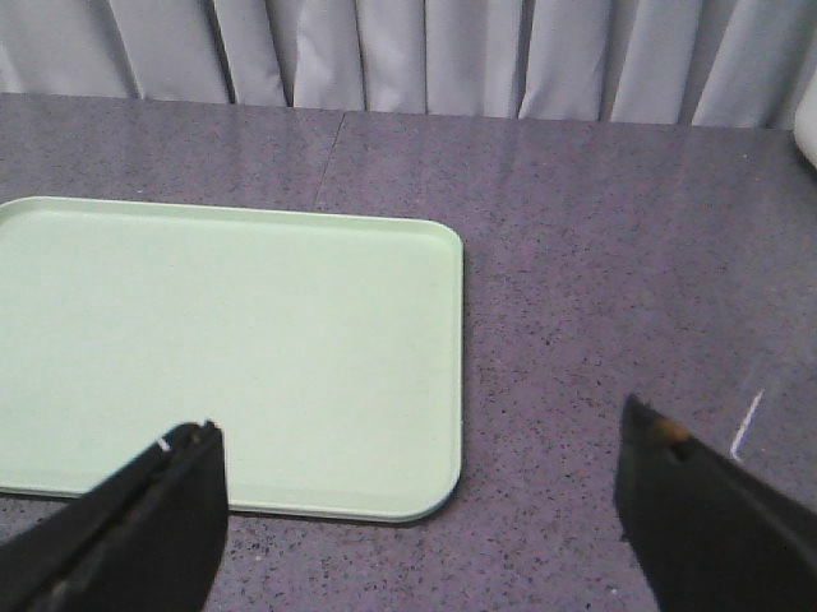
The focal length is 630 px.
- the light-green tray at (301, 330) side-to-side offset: Left 7 centimetres
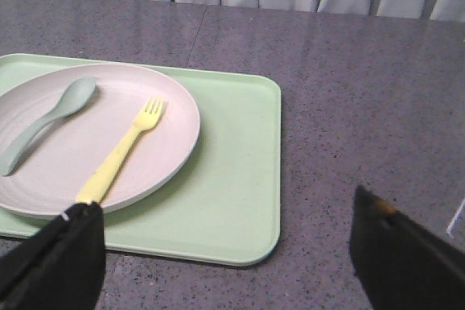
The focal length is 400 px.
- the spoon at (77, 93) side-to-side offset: Left 17 centimetres
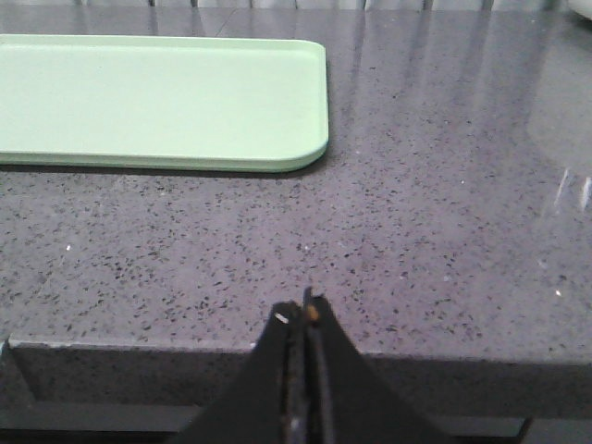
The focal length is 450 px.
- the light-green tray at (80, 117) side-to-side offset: Left 16 centimetres
